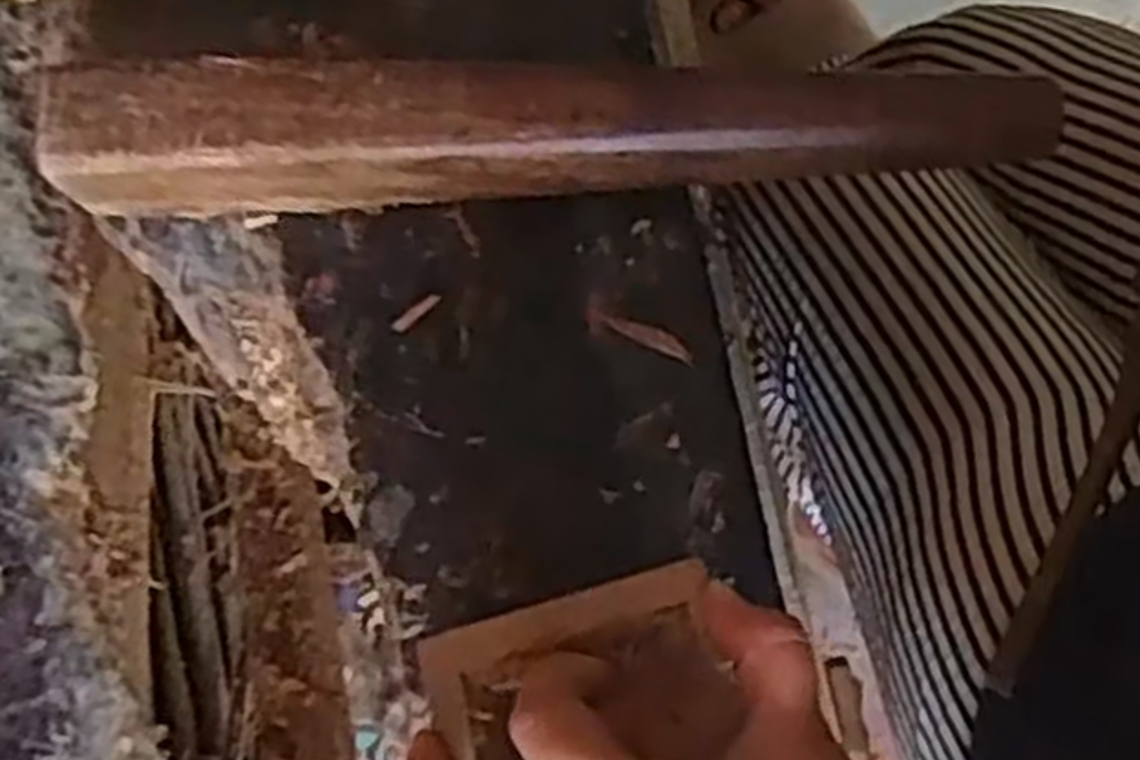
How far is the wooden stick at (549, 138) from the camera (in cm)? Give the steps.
Edges: (37, 138), (1061, 138)
Real span ≈ 35.0 cm
Apparent span = 1061 − 37 = 1024 px
Focal length ≈ 1310 px
Distance = focal length × real span / apparent span = 1310 × 35.0 / 1024 = 44.8 cm
